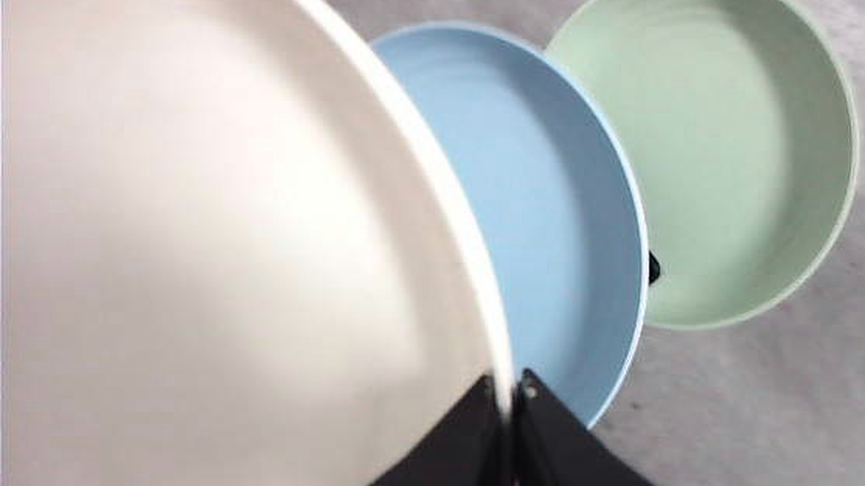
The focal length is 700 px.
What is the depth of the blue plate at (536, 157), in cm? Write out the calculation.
Actual size ≈ 16.8 cm
Opposite edges: (465, 25), (622, 379)
Size in the image = √((622 − 465)² + (379 − 25)²) = 387 px
Depth = focal length × actual size ÷ size in the image = 700 × 16.8 ÷ 387 = 30.4 cm
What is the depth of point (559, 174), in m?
0.31
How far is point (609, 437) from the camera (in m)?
0.42
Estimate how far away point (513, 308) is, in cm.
33.0
